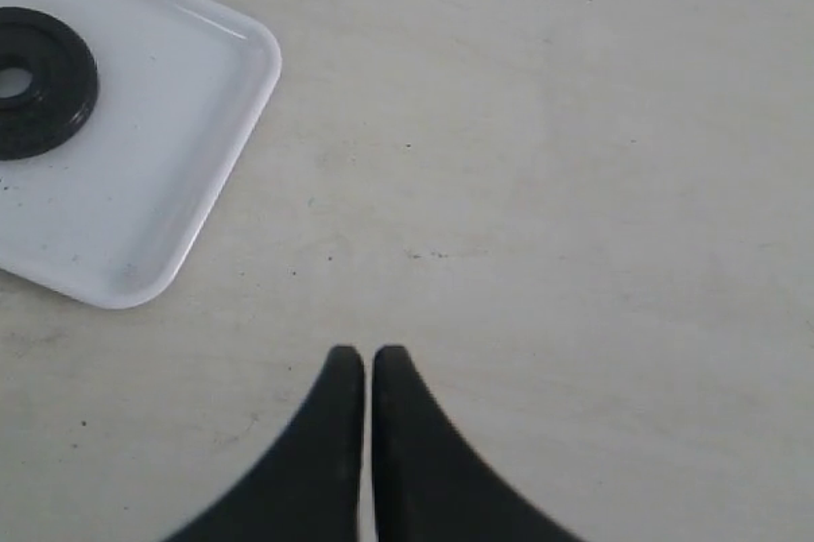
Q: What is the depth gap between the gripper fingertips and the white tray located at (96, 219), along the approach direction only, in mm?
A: 235
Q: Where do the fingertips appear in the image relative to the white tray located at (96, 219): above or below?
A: below
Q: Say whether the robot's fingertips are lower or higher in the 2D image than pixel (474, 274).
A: lower
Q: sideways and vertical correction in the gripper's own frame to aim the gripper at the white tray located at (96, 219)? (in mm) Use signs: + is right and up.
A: -149, -55
